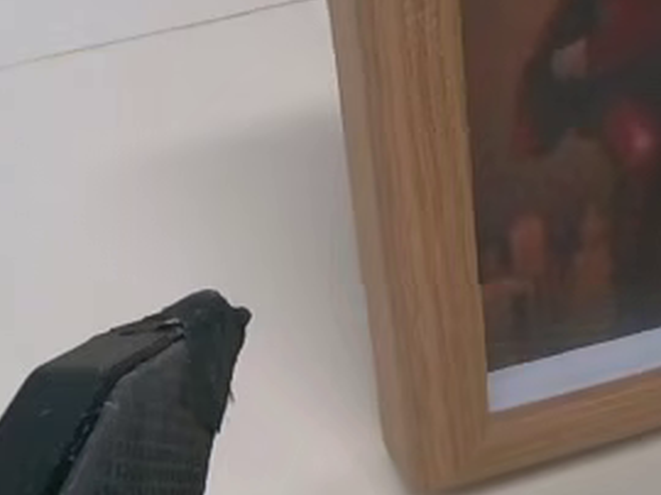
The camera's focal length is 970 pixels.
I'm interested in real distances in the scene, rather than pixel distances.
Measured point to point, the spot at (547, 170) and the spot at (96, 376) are 118 millimetres apart.
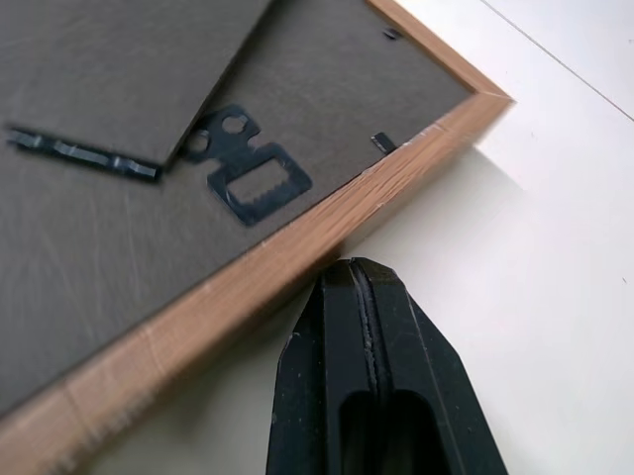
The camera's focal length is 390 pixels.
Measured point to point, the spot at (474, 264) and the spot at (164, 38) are 110 millimetres apart.
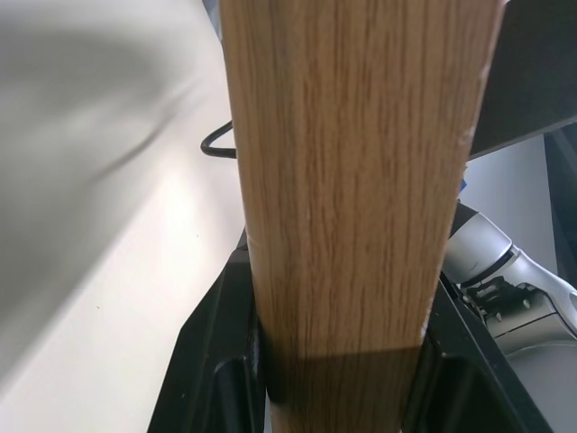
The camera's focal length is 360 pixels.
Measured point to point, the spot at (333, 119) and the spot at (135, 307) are 221 millimetres apart.
